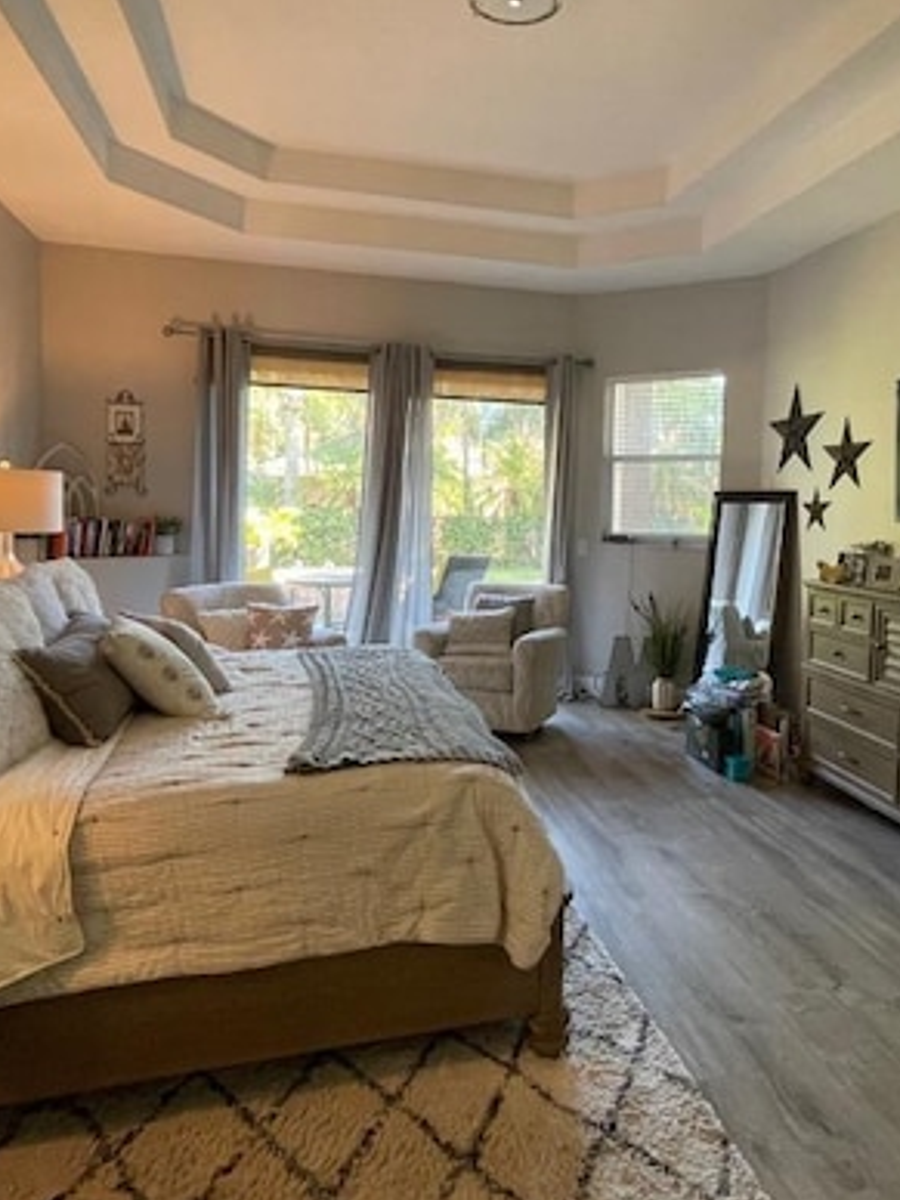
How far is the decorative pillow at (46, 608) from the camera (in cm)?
301.4
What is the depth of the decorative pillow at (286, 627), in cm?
455.1
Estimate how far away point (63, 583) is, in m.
3.396
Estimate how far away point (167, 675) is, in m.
2.637
